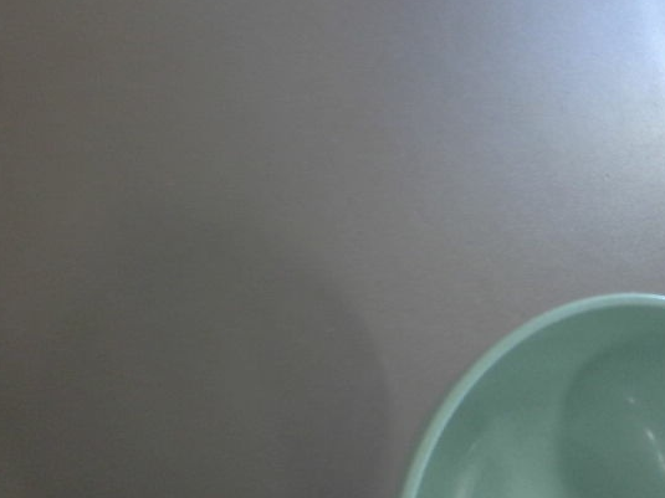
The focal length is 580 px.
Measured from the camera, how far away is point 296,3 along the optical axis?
0.27 metres

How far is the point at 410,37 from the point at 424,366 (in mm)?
164

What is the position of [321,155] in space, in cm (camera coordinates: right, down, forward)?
(-0.5, -4.2, 26.0)

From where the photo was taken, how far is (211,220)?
0.771 ft

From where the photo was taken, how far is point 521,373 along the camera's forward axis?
0.20 m

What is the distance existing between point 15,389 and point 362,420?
5.16 inches

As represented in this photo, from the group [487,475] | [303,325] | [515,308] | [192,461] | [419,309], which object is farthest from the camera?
[515,308]

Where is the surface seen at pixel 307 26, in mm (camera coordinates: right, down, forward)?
(-12, -104, 268)

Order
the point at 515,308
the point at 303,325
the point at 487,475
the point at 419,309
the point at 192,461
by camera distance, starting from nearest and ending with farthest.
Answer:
the point at 487,475 < the point at 192,461 < the point at 303,325 < the point at 419,309 < the point at 515,308

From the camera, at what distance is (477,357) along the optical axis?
275mm

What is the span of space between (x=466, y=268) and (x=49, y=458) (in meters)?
0.19

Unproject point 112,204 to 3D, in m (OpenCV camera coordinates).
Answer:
(-0.083, -0.017, 0.221)

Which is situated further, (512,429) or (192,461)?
(192,461)

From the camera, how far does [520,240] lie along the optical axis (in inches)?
11.72

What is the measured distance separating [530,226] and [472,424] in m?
0.14

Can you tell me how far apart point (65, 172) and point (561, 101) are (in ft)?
0.86

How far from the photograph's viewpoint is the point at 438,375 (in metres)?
0.26

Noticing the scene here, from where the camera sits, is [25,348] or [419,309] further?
[419,309]

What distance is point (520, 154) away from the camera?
1.010 feet

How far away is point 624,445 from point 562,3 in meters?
0.26

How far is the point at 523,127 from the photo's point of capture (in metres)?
0.31

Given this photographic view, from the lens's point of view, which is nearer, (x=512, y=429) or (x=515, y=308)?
(x=512, y=429)

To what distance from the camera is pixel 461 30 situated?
12.06 inches
